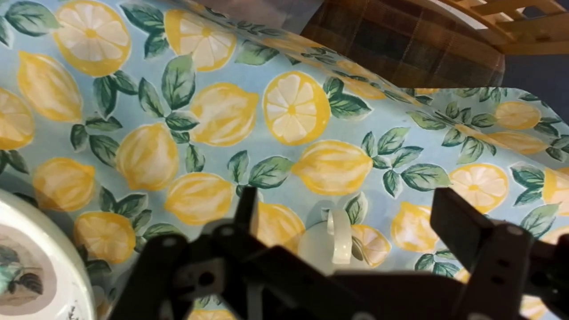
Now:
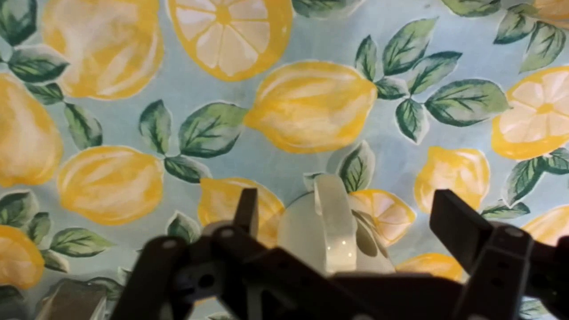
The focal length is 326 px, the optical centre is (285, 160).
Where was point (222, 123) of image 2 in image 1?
[278, 169]
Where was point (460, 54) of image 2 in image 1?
[422, 149]
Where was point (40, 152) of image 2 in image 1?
[163, 170]
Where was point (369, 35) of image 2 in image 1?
[371, 131]
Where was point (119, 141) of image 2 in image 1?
[213, 171]
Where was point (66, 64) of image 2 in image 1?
[198, 123]
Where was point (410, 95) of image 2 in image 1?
[392, 168]
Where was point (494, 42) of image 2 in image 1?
[442, 144]
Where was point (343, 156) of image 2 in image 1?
[348, 200]
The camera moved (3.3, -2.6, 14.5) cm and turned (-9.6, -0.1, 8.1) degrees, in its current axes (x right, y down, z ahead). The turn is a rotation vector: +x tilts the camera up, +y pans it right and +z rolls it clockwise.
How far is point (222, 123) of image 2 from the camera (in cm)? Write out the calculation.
Same point in image 1: (278, 169)
Lens distortion: small
Corrected for the turn = (278, 169) rotated by (9.6, 0.1, -8.1) degrees = (276, 115)
Shift in x = 276 - 222 = 54 px
Pixels from centre = 276 - 285 = -9 px
Depth = (focal length * move right - pixels from centre * move ahead) / shift = (326 * 3.3 - (-9) * 14.5) / 54 = (1075.8 - (-130.5)) / 54 = 1206.3 / 54 = 22.3 cm
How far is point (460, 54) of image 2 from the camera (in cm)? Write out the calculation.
Same point in image 1: (422, 149)
Lens distortion: small
Corrected for the turn = (422, 149) rotated by (9.6, 0.1, -8.1) degrees = (419, 74)
Shift in x = 419 - 460 = -41 px
Pixels from centre = 419 - 285 = 134 px
Depth = (focal length * move right - pixels from centre * move ahead) / shift = (326 * 3.3 - 134 * 14.5) / (-41) = (1075.8 - 1943) / (-41) = -867.2 / (-41) = 21.2 cm
